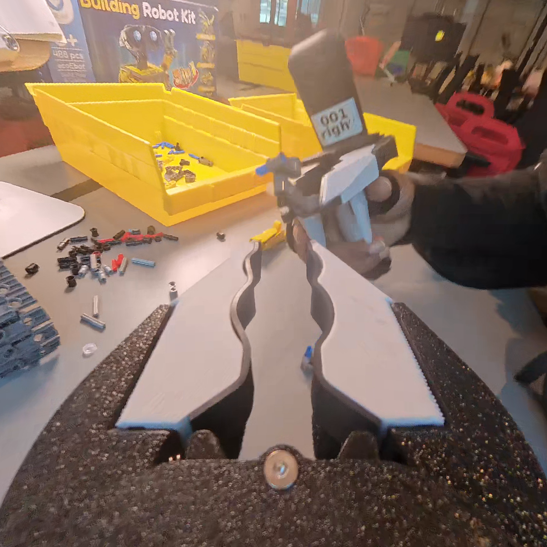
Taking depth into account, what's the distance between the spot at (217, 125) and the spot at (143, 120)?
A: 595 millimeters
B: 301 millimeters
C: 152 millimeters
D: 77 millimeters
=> C: 152 millimeters
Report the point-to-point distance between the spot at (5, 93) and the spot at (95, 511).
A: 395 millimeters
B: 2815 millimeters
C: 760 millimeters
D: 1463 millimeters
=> B: 2815 millimeters
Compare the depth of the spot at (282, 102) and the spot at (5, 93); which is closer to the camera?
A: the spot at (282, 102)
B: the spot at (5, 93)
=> A: the spot at (282, 102)
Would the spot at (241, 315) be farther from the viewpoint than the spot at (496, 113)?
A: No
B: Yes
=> A: No
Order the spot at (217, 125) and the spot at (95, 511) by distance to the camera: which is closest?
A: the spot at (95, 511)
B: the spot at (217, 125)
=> A: the spot at (95, 511)
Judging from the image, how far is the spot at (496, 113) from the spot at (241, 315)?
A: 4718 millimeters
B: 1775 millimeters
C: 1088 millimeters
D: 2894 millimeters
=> A: 4718 millimeters
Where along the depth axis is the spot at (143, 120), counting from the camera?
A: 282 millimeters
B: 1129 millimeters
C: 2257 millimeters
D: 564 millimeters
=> D: 564 millimeters
